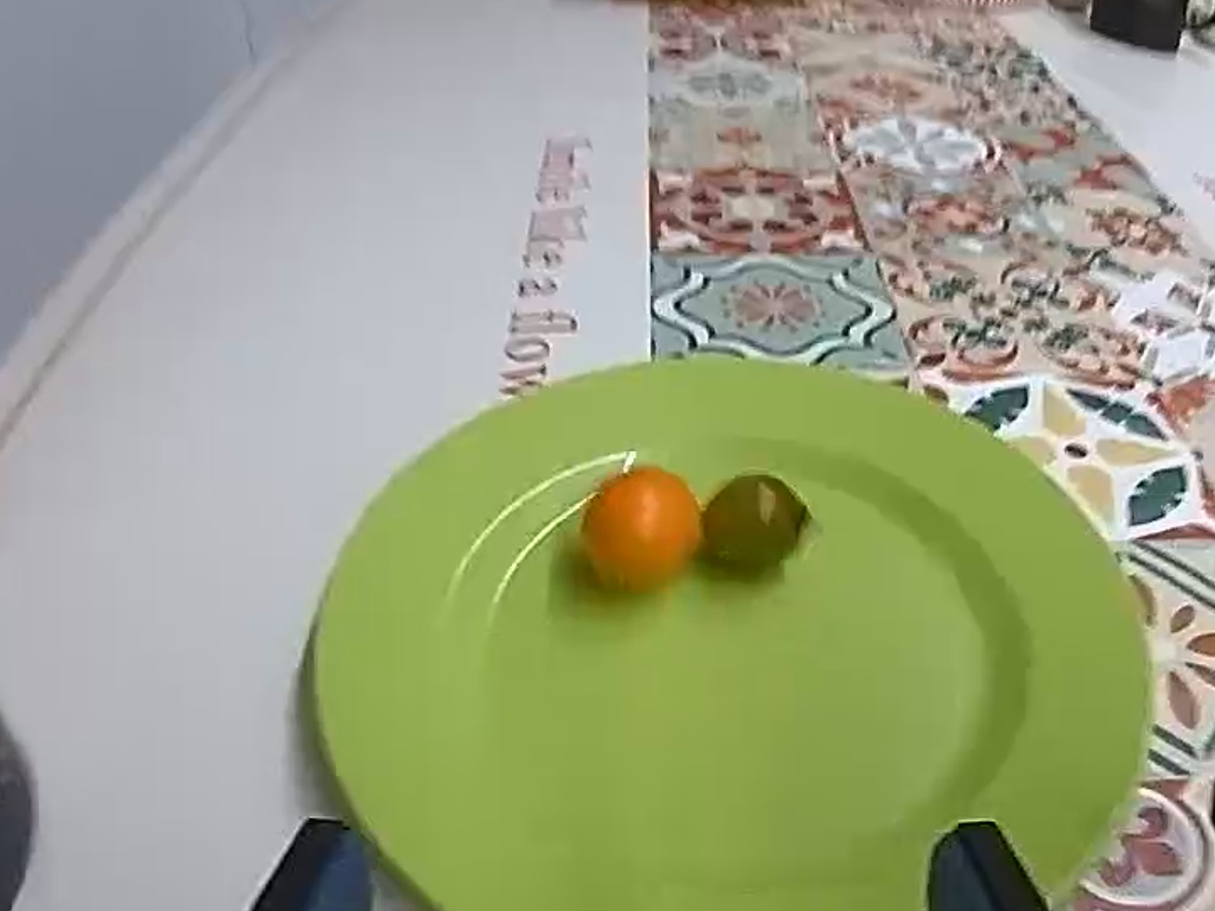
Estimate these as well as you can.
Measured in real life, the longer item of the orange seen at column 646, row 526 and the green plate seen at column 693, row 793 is the green plate.
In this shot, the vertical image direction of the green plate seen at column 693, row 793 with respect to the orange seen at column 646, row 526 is down.
